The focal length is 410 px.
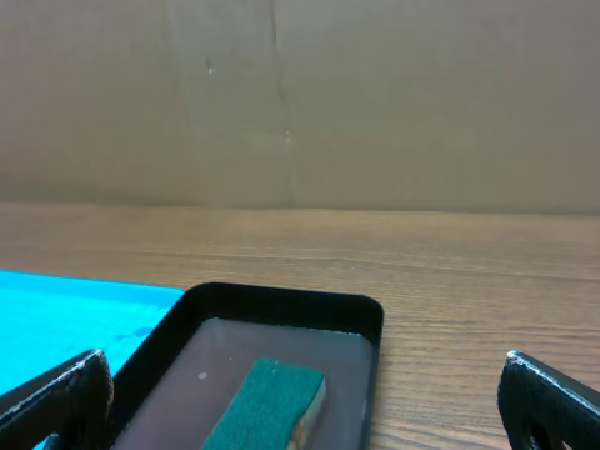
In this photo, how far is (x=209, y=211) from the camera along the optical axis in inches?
26.33

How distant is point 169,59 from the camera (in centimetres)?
59.0

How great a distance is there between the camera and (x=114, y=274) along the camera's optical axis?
1.671 ft

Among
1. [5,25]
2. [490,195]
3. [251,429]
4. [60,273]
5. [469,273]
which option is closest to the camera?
[251,429]

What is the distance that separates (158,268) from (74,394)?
457 millimetres

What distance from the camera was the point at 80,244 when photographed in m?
0.596

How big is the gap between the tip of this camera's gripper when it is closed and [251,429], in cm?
18.9

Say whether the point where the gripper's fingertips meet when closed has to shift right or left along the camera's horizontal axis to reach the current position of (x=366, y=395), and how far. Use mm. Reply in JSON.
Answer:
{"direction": "right", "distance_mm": 50}

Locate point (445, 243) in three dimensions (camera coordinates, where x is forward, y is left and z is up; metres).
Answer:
(0.518, -0.186, -0.023)

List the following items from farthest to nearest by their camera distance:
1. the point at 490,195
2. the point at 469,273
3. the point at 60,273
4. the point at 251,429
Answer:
the point at 490,195 → the point at 60,273 → the point at 469,273 → the point at 251,429

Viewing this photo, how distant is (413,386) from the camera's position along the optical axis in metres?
0.316

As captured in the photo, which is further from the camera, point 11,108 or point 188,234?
point 11,108

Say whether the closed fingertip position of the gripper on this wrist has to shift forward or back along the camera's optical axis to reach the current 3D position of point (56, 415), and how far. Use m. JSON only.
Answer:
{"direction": "back", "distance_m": 0.019}

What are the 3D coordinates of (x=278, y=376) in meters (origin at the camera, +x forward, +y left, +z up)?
(0.294, 0.016, -0.110)

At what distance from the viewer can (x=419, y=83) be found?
53.0 cm

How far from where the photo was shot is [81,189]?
77.3cm

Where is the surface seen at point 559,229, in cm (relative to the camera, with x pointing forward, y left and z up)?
(52.4, -33.9, -0.6)

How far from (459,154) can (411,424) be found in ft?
1.286

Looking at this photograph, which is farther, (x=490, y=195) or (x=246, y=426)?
(x=490, y=195)

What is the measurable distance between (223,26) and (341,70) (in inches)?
6.79

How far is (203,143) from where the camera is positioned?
0.645 meters

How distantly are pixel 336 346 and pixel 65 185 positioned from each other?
671 millimetres

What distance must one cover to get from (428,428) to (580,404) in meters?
0.245

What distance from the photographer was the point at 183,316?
0.374m

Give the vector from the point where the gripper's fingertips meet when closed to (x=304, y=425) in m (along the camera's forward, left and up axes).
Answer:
(0.174, -0.002, -0.099)

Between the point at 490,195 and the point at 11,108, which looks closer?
the point at 490,195

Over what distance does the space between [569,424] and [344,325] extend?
1.001 feet
